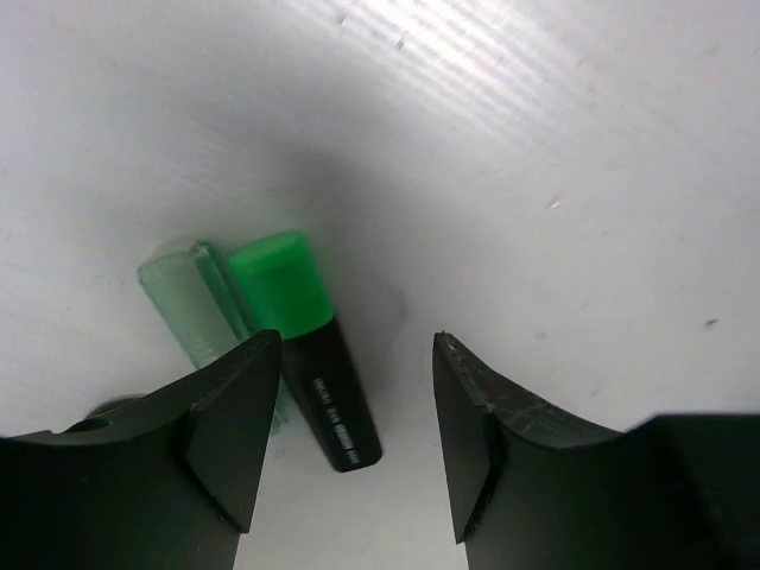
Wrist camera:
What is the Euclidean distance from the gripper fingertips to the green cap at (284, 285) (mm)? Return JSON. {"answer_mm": 29}
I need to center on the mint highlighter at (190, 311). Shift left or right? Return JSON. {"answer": "left"}
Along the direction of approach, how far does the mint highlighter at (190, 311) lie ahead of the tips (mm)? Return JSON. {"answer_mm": 14}
